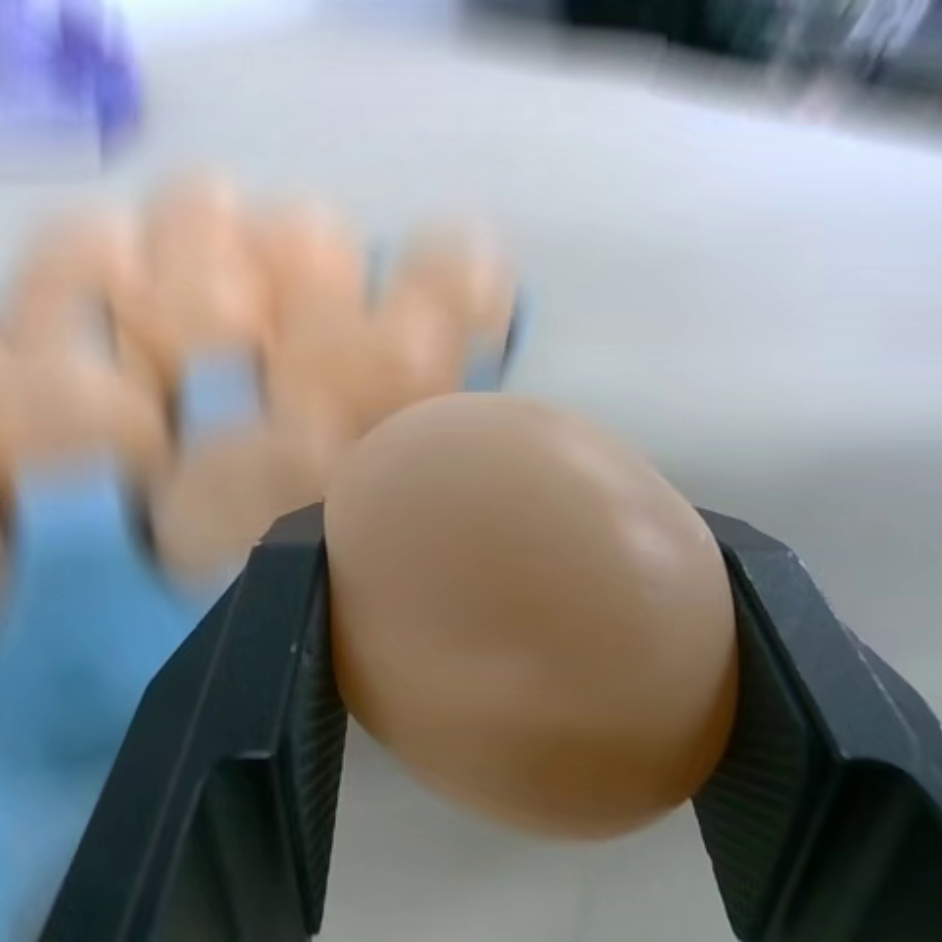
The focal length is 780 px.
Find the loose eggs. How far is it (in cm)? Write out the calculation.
Location: (528, 613)
Edges: (334, 629), (731, 603)
Apparent size = √((731 − 334)² + (629 − 603)²) = 398 px
Real size ≈ 3.8 cm
Depth = focal length × real size ÷ apparent size = 780 × 3.8 ÷ 398 = 7.4 cm
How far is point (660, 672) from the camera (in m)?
0.067
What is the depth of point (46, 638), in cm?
13.7
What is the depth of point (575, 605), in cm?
6.9
